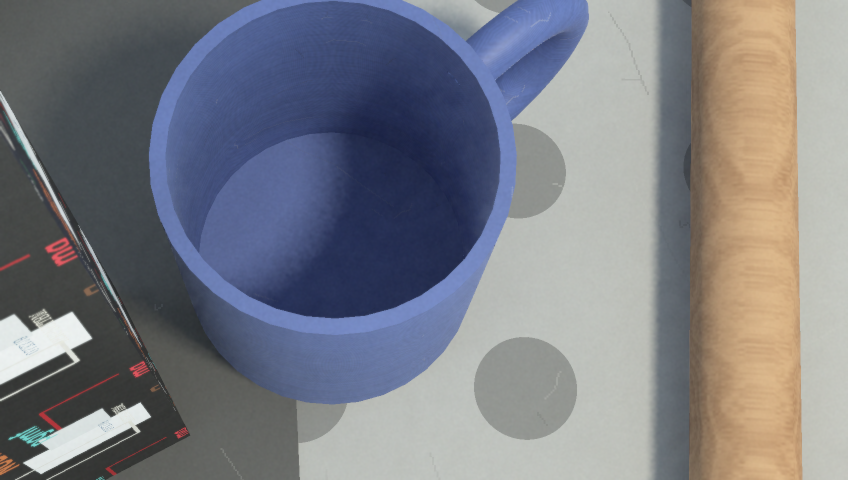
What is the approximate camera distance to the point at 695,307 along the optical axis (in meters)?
0.332

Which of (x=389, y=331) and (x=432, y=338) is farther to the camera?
(x=432, y=338)

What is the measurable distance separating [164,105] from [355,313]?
86 mm

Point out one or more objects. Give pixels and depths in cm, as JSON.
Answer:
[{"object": "mug", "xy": [345, 181], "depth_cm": 34.6}]

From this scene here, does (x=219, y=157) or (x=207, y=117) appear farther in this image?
(x=219, y=157)

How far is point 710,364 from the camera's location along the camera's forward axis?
324mm

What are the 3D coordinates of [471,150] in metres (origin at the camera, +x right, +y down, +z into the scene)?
(0.010, -0.019, 0.303)

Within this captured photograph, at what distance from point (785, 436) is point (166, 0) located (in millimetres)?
179

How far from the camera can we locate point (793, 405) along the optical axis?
321mm

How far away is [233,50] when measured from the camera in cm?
28.2

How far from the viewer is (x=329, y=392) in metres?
0.320

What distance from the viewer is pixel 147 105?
13.86 inches

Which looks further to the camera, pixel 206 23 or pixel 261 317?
pixel 206 23

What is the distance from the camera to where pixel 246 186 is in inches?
13.55

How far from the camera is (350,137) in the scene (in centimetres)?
34.9

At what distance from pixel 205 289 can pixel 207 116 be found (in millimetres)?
47

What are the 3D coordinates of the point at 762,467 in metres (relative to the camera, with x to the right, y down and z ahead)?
(0.073, 0.049, 0.314)

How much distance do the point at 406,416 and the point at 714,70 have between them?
0.108m
